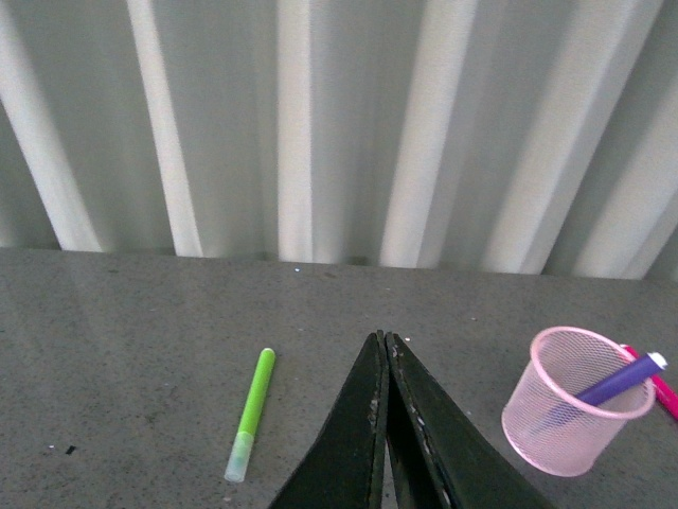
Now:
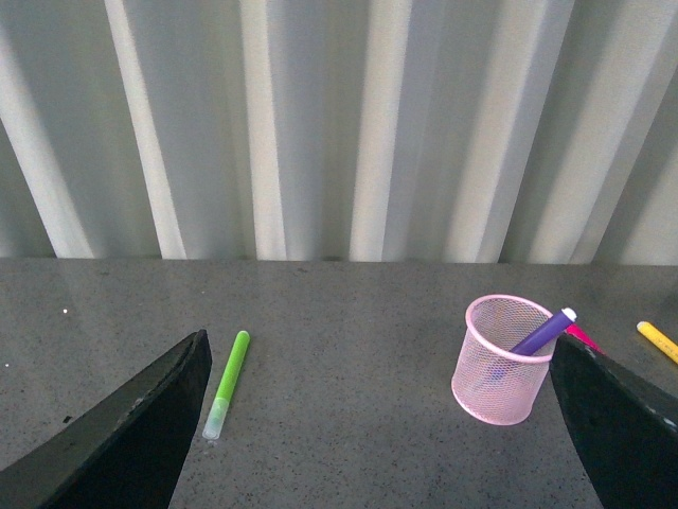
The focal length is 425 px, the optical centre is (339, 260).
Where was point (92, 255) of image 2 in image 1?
[100, 248]
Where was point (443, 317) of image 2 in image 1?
[487, 338]
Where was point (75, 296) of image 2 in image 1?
[81, 297]
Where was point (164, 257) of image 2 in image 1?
[178, 253]
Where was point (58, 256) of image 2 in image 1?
[63, 248]
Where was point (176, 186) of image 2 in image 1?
[195, 178]
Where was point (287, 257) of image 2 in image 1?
[313, 259]
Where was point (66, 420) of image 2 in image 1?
[69, 451]
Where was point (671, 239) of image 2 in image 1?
out of view
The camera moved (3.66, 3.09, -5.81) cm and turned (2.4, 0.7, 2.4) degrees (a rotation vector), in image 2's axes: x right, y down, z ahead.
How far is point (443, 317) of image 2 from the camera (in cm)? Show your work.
In image 1: (487, 338)
Lens distortion: small
With the camera's turn undone = (487, 338) rotated by (-2.4, -0.7, -2.4) degrees = (486, 350)
Disparity in x = 486 − 443 = 43 px
Pixels from centre = 486 − 339 = 147 px
Depth = (focal length × move right − pixels from centre × move ahead) / disparity = (425 × 3.66 − 147 × (-5.81)) / 43 = (1555.5 − (-854.07)) / 43 = 2409.57 / 43 = 56.0 cm
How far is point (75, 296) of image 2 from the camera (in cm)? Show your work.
In image 1: (81, 297)
Lens distortion: small
With the camera's turn undone = (81, 297) rotated by (-2.4, -0.7, -2.4) degrees = (75, 326)
Disparity in y = 326 − 296 = 30 px
Pixels from centre = 326 − 260 = 66 px
Depth = (focal length × move down − pixels from centre × move ahead) / disparity = (425 × 3.09 − 66 × (-5.81)) / 30 = (1313.25 − (-383.46)) / 30 = 1696.71 / 30 = 56.6 cm
